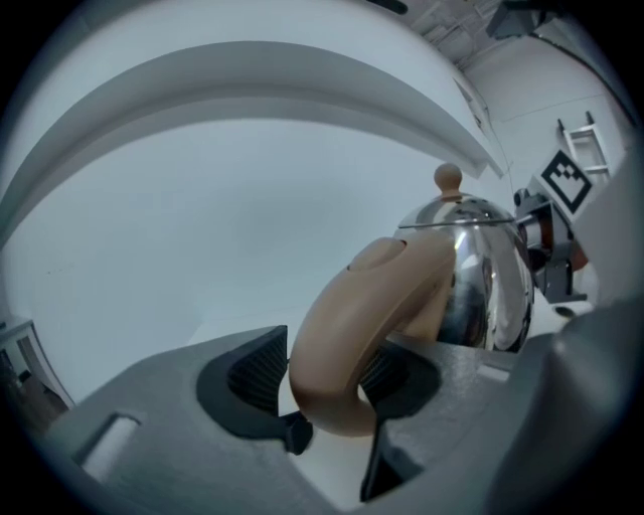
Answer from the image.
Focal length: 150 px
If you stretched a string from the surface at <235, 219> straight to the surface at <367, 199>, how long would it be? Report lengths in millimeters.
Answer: around 381 mm
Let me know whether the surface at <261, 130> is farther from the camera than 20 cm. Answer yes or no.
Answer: yes
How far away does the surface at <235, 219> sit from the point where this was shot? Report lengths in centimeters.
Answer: around 33 cm
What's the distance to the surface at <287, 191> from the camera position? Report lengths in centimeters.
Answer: around 37 cm
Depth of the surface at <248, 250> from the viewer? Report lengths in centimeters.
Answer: around 35 cm
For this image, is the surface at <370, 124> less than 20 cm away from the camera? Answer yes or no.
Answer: no
